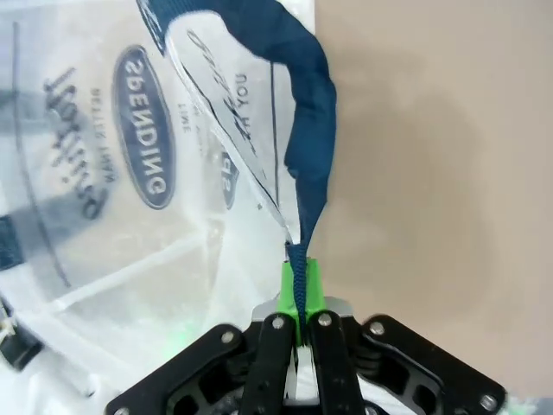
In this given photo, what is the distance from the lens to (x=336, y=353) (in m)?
0.086

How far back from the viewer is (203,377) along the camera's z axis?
0.283 feet

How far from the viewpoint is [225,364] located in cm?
9.3

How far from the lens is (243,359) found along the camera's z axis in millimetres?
97

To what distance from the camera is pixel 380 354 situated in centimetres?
9.1
